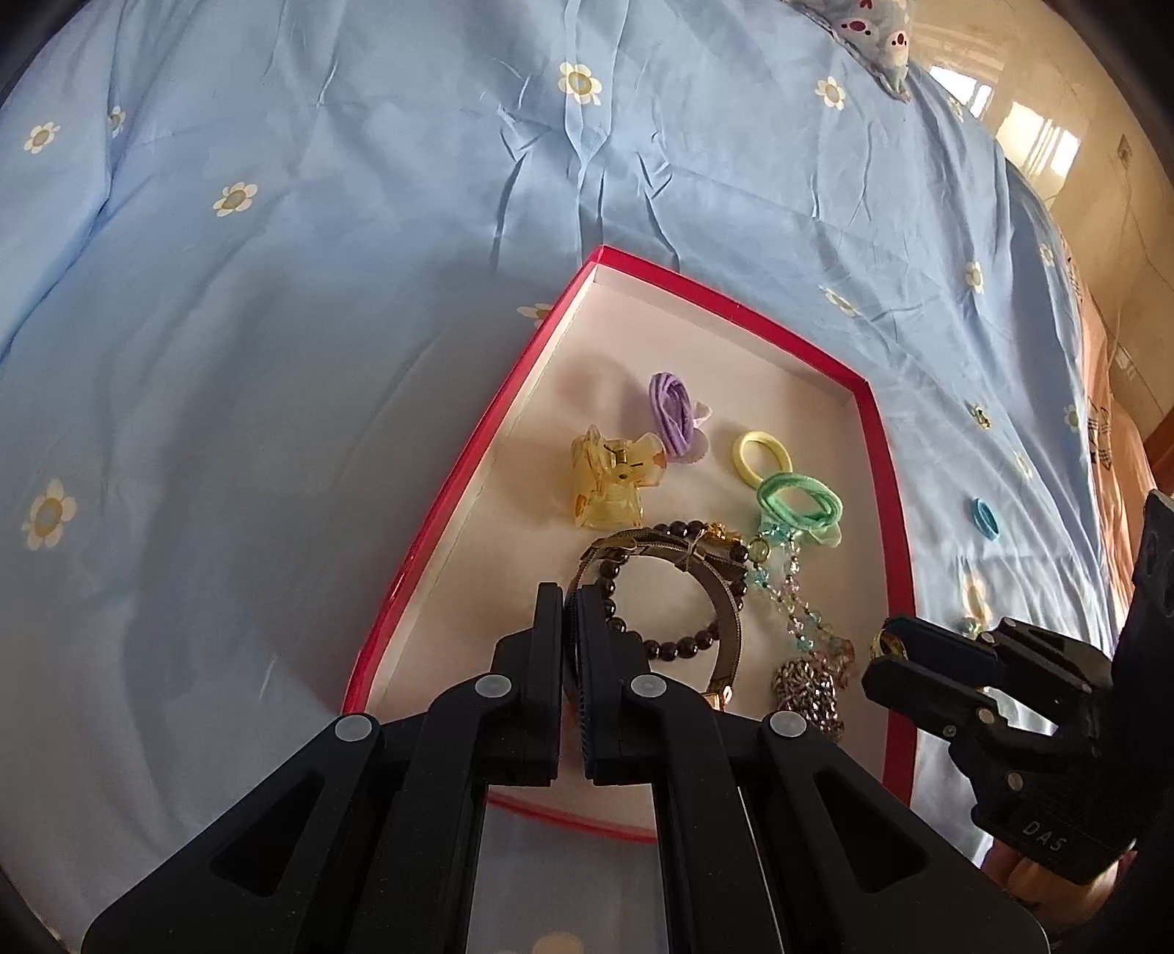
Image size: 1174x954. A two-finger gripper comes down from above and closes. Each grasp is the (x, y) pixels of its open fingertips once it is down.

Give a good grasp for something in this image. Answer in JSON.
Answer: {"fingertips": [[768, 466], [815, 573]]}

